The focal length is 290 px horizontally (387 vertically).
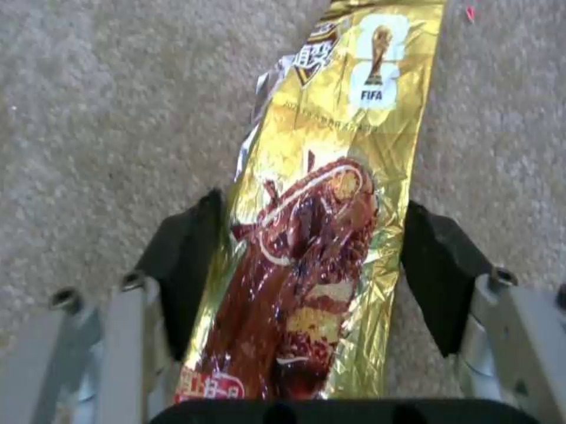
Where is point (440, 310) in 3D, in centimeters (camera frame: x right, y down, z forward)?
(5.3, 2.5, 9.7)

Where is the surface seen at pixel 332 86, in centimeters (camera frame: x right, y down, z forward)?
(2.2, -4.2, 12.8)

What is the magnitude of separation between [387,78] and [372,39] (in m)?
0.02

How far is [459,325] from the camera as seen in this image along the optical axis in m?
0.09

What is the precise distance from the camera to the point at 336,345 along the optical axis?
0.10 m

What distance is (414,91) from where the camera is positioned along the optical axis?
0.12 m

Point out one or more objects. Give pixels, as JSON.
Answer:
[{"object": "gold snack wrapper", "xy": [330, 224]}]

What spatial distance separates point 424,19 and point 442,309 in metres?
0.10

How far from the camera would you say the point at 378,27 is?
13.4 cm

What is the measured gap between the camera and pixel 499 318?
78mm

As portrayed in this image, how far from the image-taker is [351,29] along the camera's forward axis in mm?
135

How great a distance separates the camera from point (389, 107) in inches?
4.85

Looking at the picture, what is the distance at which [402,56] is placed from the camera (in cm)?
12.9

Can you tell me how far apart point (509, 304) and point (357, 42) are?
0.10m

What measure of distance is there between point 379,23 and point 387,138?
4.6 centimetres
